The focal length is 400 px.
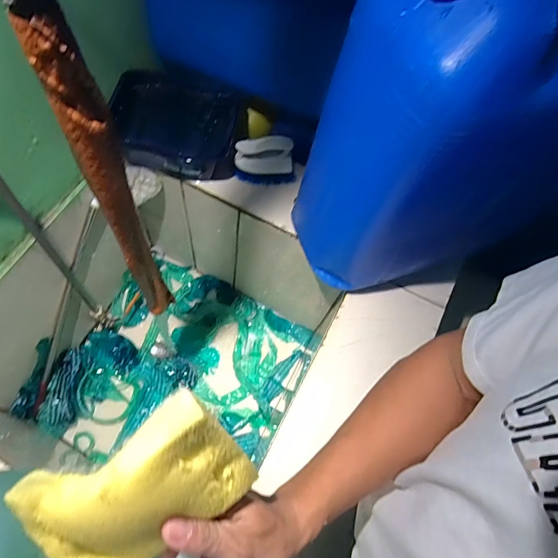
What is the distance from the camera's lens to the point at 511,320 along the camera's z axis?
32.4 cm

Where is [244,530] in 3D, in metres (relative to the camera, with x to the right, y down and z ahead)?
(-0.024, 0.168, 0.257)

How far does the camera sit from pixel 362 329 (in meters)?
0.599

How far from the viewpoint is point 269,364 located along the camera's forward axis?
922 mm

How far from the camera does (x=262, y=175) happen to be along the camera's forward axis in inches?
26.92

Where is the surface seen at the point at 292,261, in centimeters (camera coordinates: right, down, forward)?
(2.8, -4.3, 103.4)

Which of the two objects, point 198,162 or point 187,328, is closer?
point 198,162

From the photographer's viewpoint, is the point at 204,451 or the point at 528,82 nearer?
the point at 204,451

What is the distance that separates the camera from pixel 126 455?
0.205 meters

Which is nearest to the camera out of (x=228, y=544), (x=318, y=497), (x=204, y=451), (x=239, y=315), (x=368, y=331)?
(x=204, y=451)

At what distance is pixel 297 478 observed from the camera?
0.331 m

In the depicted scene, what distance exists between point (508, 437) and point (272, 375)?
0.704 m

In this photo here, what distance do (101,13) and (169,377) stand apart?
68.6cm

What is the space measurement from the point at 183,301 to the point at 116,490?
776 millimetres

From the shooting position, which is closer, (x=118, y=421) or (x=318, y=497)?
(x=318, y=497)

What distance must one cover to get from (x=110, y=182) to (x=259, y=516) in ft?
0.931

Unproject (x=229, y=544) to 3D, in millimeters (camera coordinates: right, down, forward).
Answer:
(-33, 172, 247)

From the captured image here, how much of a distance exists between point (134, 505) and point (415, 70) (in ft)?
1.141

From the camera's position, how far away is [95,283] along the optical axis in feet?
3.046

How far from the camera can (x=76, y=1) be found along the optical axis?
1.795 ft

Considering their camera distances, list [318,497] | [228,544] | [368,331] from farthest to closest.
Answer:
1. [368,331]
2. [318,497]
3. [228,544]

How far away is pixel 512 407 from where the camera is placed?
253mm

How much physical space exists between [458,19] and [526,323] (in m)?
0.216
